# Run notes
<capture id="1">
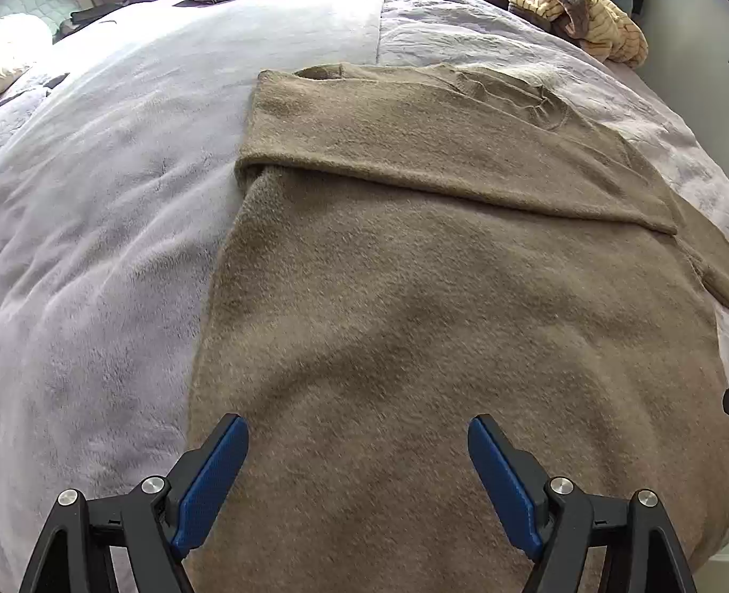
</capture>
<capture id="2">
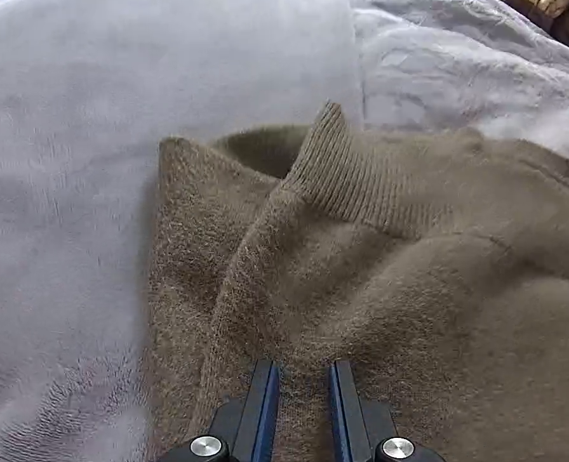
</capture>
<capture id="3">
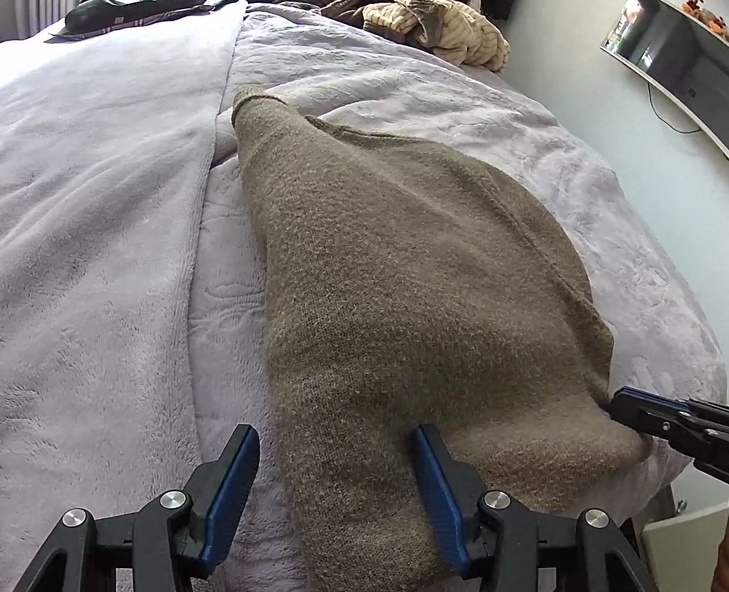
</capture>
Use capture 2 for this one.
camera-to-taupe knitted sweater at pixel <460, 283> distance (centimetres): 13.8
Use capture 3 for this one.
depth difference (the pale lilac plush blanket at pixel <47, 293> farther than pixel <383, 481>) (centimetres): 2.5
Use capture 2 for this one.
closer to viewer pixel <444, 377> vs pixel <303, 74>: pixel <444, 377>
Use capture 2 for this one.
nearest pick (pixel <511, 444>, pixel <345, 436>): pixel <345, 436>
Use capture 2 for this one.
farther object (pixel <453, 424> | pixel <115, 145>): pixel <115, 145>
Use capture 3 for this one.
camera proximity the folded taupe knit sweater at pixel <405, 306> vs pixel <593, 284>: folded taupe knit sweater at pixel <405, 306>
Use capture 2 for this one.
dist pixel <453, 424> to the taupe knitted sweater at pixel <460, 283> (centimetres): 5.4
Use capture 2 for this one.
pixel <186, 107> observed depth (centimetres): 21.0
